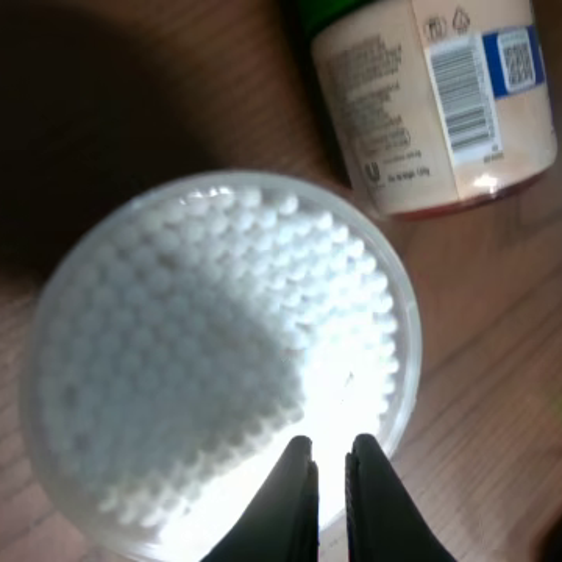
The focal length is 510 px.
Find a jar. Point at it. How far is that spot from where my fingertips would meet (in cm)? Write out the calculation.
Where the fingertips would meet: at (328, 461), depth ≈ 9.5 cm
Jar: at (428, 63), depth ≈ 13.0 cm
Forward = object depth − fingertip depth = 13.0 − 9.5 = 3.5 cm
Right of the fingertips ≈ 2.5 cm
Down from the fingertips ≈ -9.0 cm
Total distance = √(forward² + right² + down²) = √(3.5² + 2.5² + (-9.0)²) = 10.0 cm
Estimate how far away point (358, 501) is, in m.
0.071
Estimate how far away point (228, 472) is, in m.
0.104
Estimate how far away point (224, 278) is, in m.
0.102
